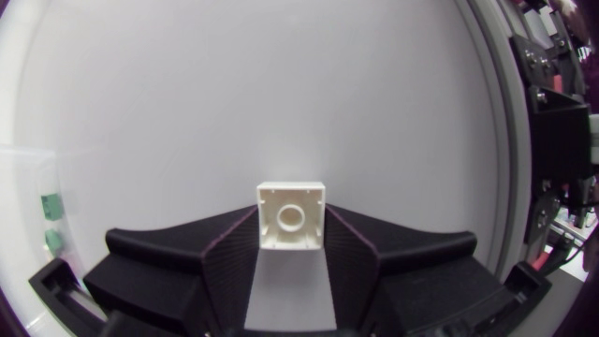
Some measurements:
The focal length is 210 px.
(1) Find the depth of point (x=433, y=155). [inches]
Solution: Relative to the camera, point (x=433, y=155) sits at a depth of 4.5 inches.
(2) Given 4 inches, is point (x=253, y=193) nearer the camera than that?
Solution: nope
(3) What's the depth of point (x=387, y=86) in this frame? [inches]
Solution: From the viewpoint of this photo, point (x=387, y=86) is 4.6 inches away.
(4) what depth is point (x=141, y=80) at
[inches]
Solution: The camera sees point (x=141, y=80) at a depth of 4.9 inches.
(5) how far away is point (x=404, y=65) from the camera in this shot
[inches]
Solution: From where the picture was taken, point (x=404, y=65) is about 4.5 inches away.
(6) distance from camera to point (x=368, y=182)? [inches]
Solution: Measured from the camera, point (x=368, y=182) is 4.6 inches away.
